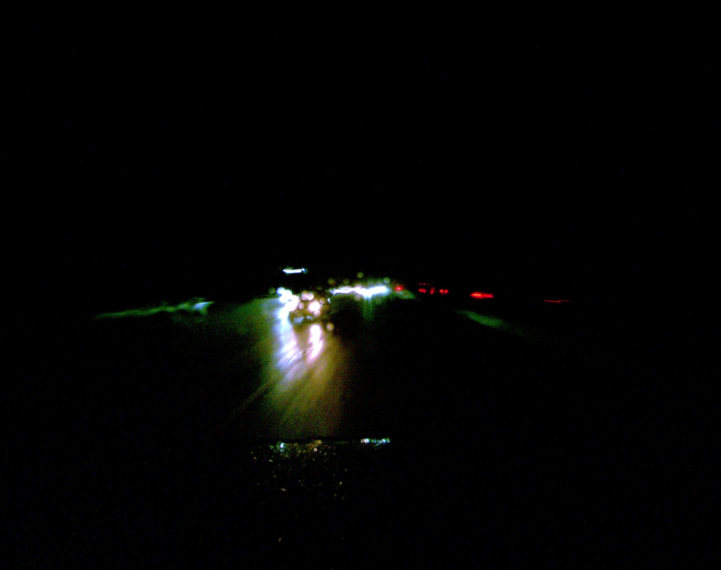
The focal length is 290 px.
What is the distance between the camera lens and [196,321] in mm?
16987

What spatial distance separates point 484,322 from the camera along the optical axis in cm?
871

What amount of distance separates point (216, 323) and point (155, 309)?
476cm

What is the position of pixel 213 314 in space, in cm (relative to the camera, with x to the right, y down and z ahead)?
(-1057, 211, 2167)

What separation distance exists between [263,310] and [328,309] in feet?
30.9

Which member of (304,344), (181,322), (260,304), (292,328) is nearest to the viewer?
(304,344)

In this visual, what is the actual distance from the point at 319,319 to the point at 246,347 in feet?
19.8

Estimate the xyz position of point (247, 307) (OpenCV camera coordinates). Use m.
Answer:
(-10.86, 2.14, 28.71)

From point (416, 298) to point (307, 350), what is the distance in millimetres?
18681

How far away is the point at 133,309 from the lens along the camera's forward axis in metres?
15.9

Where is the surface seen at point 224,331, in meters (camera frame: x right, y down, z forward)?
(-5.61, 1.92, 12.42)

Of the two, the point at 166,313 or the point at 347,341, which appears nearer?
the point at 347,341

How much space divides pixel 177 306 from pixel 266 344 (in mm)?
13190

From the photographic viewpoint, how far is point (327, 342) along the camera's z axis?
9117 mm

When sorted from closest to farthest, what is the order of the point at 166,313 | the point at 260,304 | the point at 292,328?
the point at 292,328 → the point at 166,313 → the point at 260,304

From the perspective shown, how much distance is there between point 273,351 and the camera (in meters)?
7.93

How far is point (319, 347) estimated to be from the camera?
27.5 ft

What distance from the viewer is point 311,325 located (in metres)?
14.0

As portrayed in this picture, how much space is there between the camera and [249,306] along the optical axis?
29.8 meters

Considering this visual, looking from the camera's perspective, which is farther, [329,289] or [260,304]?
[329,289]

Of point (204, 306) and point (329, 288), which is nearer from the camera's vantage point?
point (204, 306)

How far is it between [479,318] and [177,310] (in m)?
18.4

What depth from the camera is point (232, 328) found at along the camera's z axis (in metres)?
13.3
